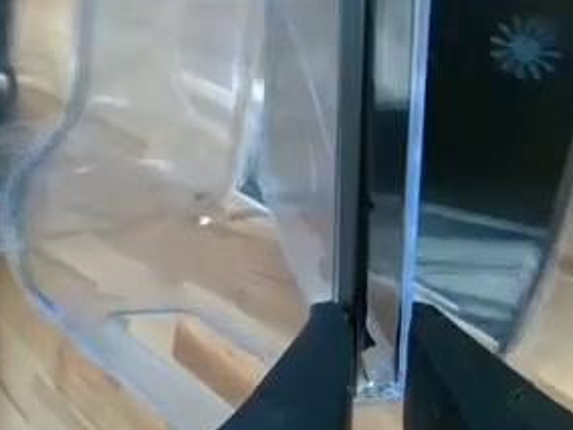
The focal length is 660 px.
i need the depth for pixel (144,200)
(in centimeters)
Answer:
33.8cm from the camera.
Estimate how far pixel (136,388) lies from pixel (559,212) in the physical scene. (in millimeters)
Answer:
approx 253mm
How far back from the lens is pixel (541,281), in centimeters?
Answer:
The camera is 19.6cm from pixel (541,281).
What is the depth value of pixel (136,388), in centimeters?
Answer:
I'd say 35.9cm.
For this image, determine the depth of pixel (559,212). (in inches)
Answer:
Its depth is about 7.5in.
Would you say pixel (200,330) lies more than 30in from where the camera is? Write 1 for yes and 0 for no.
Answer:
0
